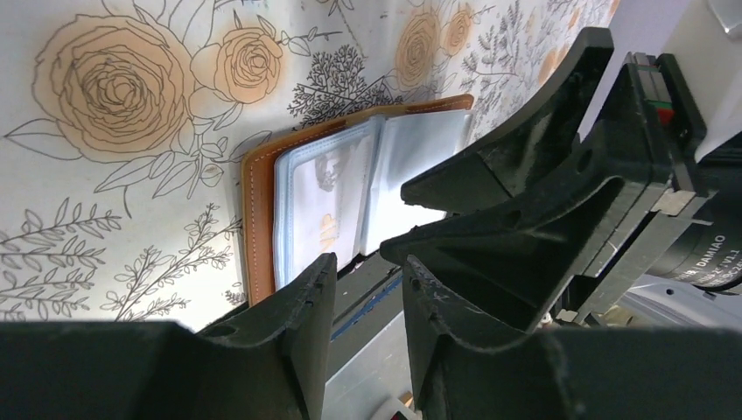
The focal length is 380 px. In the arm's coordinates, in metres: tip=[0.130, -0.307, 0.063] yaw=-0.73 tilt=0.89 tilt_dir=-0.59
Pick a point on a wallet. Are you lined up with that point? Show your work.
Wallet: at (258, 161)
Where the gripper would land if it went straight down: (285, 207)
Gap right in the image ≈ -0.006 m
Gap up in the image ≈ 0.028 m
Image right, in the arm's axes = (cos(yaw), sin(yaw)) = (cos(-0.73), sin(-0.73)) = (0.745, -0.667)
Image up, in the arm's axes = (-sin(yaw), cos(yaw)) = (0.667, 0.745)
Move = gap right · image right + gap up · image up = -0.006 · (0.745, -0.667) + 0.028 · (0.667, 0.745) = (0.014, 0.025) m
New position = tip + move = (0.130, -0.307) + (0.014, 0.025) = (0.144, -0.282) m
Distance to move = √(0.014² + 0.025²) = 0.029 m
Lined up (within 0.02 m)? 0.029 ≥ 0.02, so no
